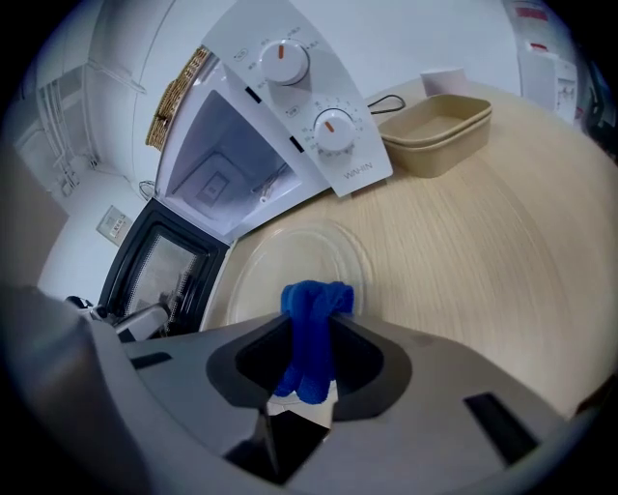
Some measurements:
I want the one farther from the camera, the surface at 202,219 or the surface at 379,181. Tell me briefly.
The surface at 202,219, I'd say.
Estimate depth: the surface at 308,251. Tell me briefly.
204 millimeters, roughly.
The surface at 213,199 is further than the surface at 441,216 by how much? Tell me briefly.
About 267 millimeters further away.
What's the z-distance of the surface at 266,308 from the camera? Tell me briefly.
Somewhere near 195 millimeters.
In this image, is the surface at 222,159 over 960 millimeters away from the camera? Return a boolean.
false
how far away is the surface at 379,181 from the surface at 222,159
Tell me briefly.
Just about 499 millimeters.
